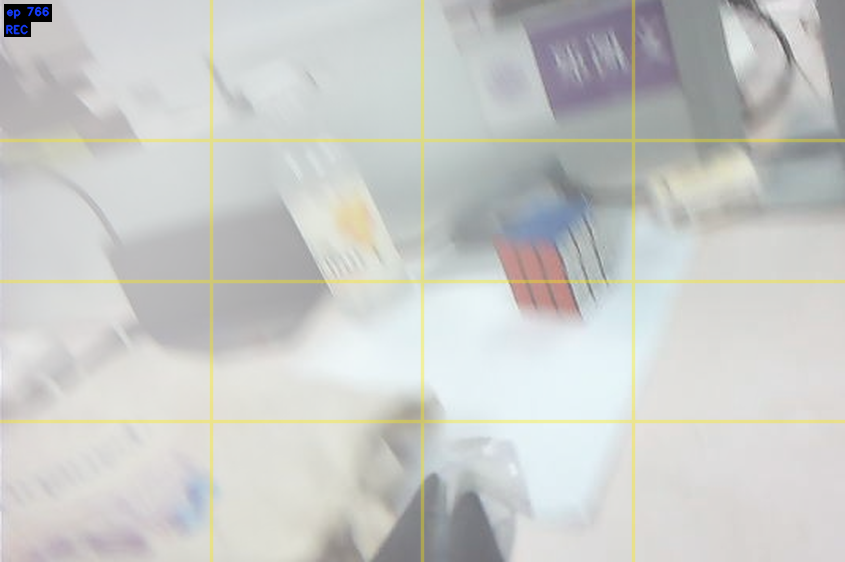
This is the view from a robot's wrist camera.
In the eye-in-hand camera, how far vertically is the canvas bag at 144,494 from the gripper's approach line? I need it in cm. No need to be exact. Down: 31cm.
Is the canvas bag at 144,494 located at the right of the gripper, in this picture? No.
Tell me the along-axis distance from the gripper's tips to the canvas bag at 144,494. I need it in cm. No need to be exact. 22cm.
